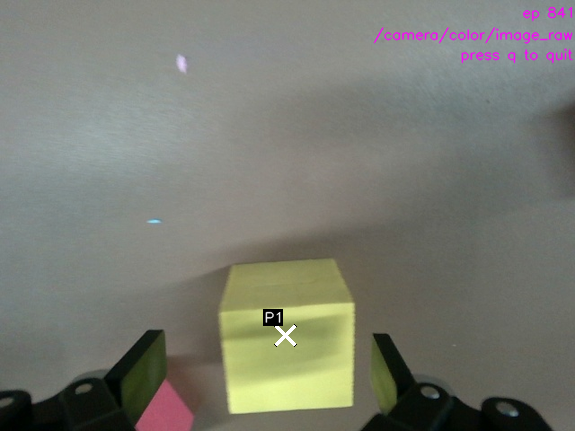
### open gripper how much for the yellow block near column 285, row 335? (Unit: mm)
64

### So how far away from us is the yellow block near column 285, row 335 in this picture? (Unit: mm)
167

